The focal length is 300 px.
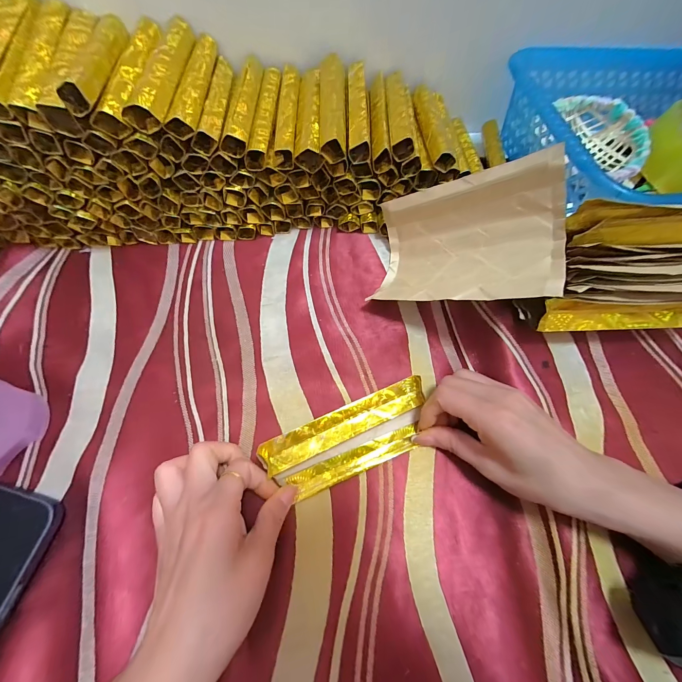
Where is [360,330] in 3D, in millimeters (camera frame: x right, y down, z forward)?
(18, -10, 285)

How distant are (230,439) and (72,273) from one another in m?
0.25

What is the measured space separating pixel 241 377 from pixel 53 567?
0.572 ft

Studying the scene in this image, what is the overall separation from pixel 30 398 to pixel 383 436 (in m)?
0.29

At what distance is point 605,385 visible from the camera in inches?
10.22

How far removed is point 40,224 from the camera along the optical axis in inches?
11.76

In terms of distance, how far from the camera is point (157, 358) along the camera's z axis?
27.4 centimetres

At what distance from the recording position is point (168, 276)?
0.31 m

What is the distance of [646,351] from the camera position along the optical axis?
276mm

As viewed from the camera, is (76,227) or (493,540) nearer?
(493,540)

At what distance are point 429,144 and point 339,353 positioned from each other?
226 millimetres

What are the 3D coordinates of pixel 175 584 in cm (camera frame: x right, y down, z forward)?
(-9.2, 13.6, 16.9)

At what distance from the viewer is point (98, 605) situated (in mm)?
197

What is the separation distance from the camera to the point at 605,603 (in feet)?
0.64

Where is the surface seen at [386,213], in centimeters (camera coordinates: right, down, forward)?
(4.6, -13.0, 30.8)

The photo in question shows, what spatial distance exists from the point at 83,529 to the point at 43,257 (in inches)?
10.86

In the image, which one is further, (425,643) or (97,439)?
(97,439)

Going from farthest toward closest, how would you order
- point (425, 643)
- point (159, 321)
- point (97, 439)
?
point (159, 321) > point (97, 439) > point (425, 643)

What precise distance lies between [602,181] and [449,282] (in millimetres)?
134

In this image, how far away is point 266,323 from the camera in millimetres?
290

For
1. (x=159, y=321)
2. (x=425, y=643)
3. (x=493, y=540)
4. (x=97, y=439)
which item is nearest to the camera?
(x=425, y=643)

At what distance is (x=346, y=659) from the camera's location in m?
0.19

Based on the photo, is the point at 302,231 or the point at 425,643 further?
the point at 302,231
